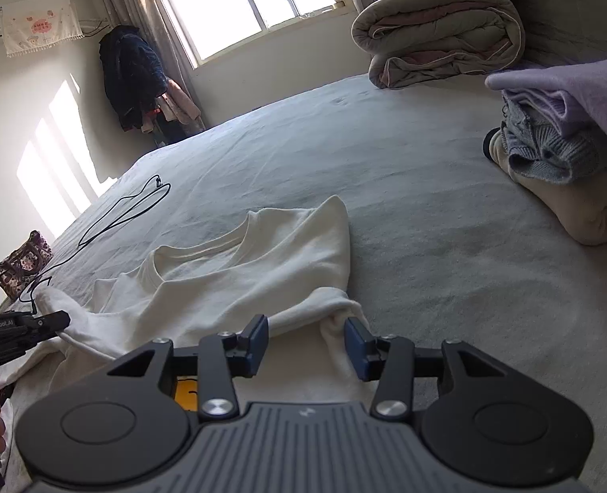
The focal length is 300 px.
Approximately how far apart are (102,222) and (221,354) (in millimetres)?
917

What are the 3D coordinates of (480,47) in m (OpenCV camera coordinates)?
(0.467, -0.530, 0.545)

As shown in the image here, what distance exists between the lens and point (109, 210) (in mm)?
828

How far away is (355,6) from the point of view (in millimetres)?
1520

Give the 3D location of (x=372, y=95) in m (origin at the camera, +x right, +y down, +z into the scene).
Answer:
(0.174, -0.384, 0.668)

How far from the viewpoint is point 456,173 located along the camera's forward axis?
260 mm

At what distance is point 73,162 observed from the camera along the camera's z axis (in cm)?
161.5

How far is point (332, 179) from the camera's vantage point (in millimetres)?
350

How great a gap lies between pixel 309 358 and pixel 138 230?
48.6 centimetres

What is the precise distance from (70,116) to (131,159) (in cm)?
70.4

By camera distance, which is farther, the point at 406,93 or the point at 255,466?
the point at 406,93

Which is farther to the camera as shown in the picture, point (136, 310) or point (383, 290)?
point (136, 310)

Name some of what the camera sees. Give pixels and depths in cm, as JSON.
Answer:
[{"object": "sweatshirt", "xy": [238, 272], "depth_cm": 25.0}]

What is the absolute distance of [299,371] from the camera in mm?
157

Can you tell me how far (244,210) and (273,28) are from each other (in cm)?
224.5

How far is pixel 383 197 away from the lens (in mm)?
275

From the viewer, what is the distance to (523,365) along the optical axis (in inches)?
4.29

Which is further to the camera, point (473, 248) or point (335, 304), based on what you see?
point (473, 248)
